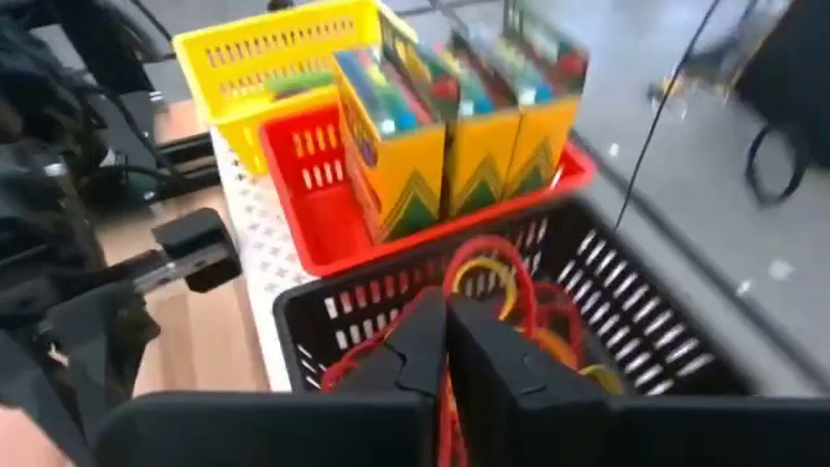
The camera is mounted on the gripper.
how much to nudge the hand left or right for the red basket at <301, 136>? 75 mm left.
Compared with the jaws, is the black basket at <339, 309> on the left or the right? Left.
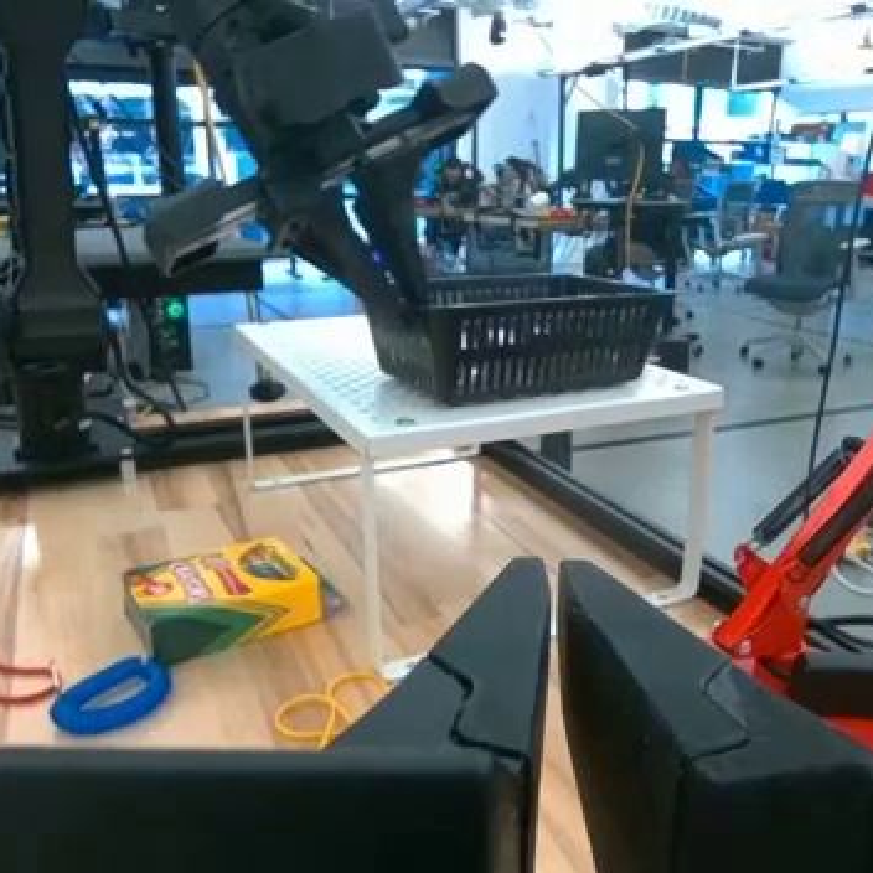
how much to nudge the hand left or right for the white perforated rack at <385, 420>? 63 mm left.
